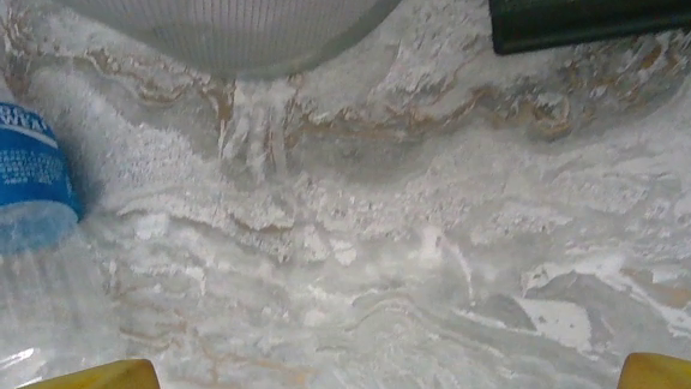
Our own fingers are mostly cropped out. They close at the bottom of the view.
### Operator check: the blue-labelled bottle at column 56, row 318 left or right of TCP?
left

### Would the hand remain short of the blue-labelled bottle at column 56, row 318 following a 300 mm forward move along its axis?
No.

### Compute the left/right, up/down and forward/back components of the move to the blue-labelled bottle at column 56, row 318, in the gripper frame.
208 mm left, 120 mm down and 165 mm forward.

